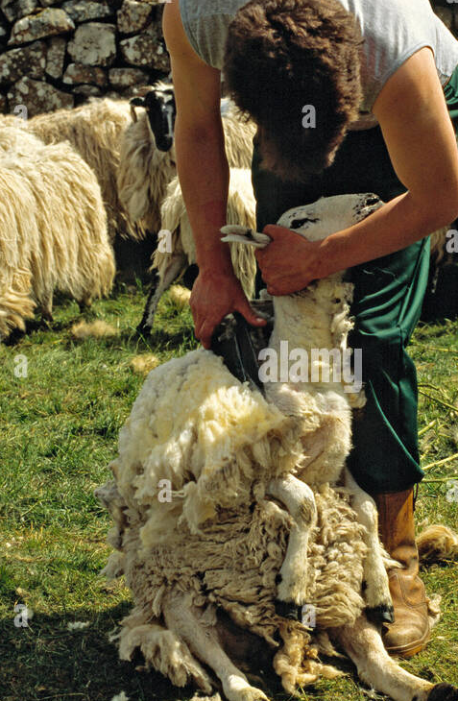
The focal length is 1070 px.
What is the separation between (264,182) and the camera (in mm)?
3095

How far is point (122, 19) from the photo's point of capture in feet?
32.4

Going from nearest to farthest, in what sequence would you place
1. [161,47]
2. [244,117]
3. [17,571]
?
[244,117]
[17,571]
[161,47]

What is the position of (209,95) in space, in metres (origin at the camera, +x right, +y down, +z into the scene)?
(-0.05, -0.72, 3.08)

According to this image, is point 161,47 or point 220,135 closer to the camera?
point 220,135

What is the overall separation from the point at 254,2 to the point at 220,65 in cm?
40

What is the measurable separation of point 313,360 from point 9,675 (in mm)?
1297

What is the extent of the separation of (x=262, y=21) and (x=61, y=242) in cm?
435

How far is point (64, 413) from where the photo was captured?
524 cm

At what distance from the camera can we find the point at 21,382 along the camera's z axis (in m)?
5.75

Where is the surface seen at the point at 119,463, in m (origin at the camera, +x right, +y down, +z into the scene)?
(-0.32, 0.33, 3.11)

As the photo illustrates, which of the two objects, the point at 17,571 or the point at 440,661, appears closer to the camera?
the point at 440,661

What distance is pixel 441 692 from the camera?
2.75 metres

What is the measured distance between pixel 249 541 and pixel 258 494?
0.14 m

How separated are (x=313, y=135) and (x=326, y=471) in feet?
3.10

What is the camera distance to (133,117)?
26.3 ft

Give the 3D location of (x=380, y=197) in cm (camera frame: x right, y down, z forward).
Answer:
(43, -43, 302)

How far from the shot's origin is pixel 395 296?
3.07 m

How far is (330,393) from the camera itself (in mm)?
2960

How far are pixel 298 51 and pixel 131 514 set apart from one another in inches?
55.8

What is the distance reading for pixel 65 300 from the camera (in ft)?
23.5

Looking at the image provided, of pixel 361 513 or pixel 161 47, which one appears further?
pixel 161 47

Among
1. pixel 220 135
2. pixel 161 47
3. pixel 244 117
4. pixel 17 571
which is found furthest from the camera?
pixel 161 47
